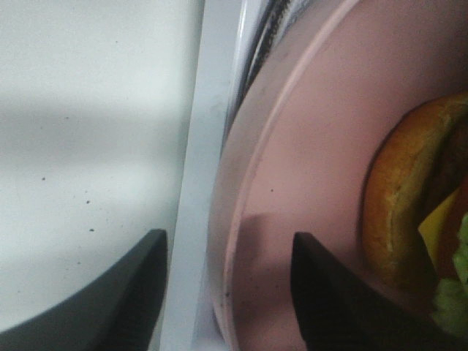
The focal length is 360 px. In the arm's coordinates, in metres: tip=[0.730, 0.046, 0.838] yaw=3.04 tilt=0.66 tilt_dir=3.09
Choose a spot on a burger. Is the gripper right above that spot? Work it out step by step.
Burger: pixel (403, 197)
Where the gripper would land: (140, 190)
Gap right in the image ≈ 0.083 m
Gap up in the image ≈ 0.003 m
Image right, in the arm's axes = (cos(yaw), sin(yaw)) = (cos(3.04), sin(3.04)) = (-0.995, 0.101)
Image up, in the arm's axes = (-sin(yaw), cos(yaw)) = (-0.101, -0.995)
Move = gap right * image right + gap up * image up = 0.083 * (-0.995, 0.101) + 0.003 * (-0.101, -0.995) = (-0.083, 0.005) m
Goal = tip + move = (0.730, 0.046) + (-0.083, 0.005) = (0.647, 0.051) m
Distance to move = sqrt((-0.083)^2 + 0.005^2) = 0.083 m
Lined up (within 0.02 m)? 0.083 >= 0.02, so no
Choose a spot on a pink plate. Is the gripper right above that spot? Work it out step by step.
Pink plate: pixel (308, 145)
Where the gripper would land: (140, 190)
Gap right in the image ≈ 0.050 m
Gap up in the image ≈ 0.027 m
Image right, in the arm's axes = (cos(yaw), sin(yaw)) = (cos(3.04), sin(3.04)) = (-0.995, 0.101)
Image up, in the arm's axes = (-sin(yaw), cos(yaw)) = (-0.101, -0.995)
Move = gap right * image right + gap up * image up = 0.050 * (-0.995, 0.101) + 0.027 * (-0.101, -0.995) = (-0.052, -0.022) m
Goal = tip + move = (0.730, 0.046) + (-0.052, -0.022) = (0.678, 0.024) m
Distance to move = sqrt((-0.052)^2 + (-0.022)^2) = 0.056 m
Lined up (within 0.02 m)? 0.056 >= 0.02, so no
